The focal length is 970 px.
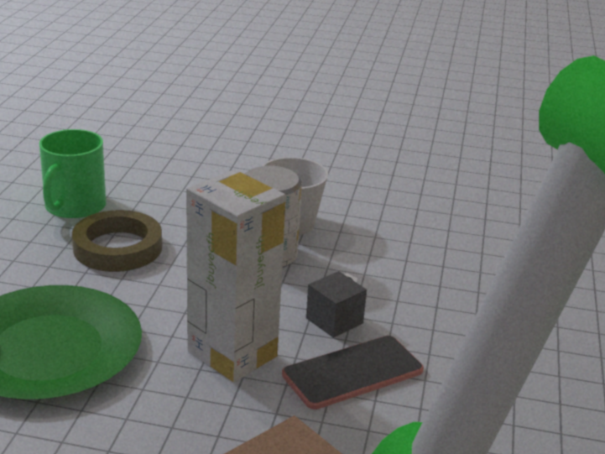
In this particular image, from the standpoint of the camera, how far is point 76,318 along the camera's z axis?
3.556 feet

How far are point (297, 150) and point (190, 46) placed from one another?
0.484 meters

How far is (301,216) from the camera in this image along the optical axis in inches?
49.41

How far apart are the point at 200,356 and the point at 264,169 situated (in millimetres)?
266

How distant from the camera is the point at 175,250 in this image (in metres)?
1.227

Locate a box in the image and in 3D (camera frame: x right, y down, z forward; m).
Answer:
(234,272), at (-0.066, 0.044, 0.941)

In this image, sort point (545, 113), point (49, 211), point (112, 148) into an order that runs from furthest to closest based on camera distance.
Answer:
point (112, 148) > point (49, 211) > point (545, 113)

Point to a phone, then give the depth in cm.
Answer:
(352, 372), 102.2 cm

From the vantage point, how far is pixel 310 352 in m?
1.061

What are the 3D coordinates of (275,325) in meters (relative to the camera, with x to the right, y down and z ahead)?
(-0.028, 0.103, 1.024)

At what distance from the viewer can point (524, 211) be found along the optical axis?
1.367m

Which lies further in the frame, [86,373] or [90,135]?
[90,135]

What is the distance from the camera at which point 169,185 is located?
4.517 feet

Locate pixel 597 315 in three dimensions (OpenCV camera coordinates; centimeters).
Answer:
(34.9, 10.4, 115.3)

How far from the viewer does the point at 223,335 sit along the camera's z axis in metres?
0.991

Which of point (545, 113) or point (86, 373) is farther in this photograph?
point (86, 373)

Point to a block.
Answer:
(336,304)

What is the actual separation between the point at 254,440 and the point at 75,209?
539 millimetres

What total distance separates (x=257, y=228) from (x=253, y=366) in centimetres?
16.8

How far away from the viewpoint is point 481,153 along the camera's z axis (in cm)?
152.3
